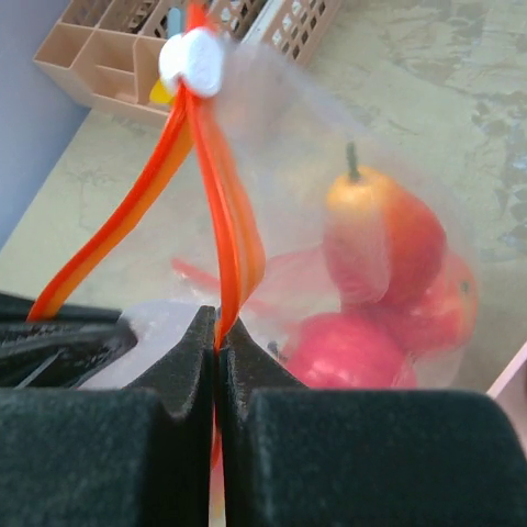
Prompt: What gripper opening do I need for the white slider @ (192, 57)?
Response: roughly 1.7 cm

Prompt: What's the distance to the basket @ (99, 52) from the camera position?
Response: roughly 54.1 cm

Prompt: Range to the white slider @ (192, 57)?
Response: roughly 11.2 cm

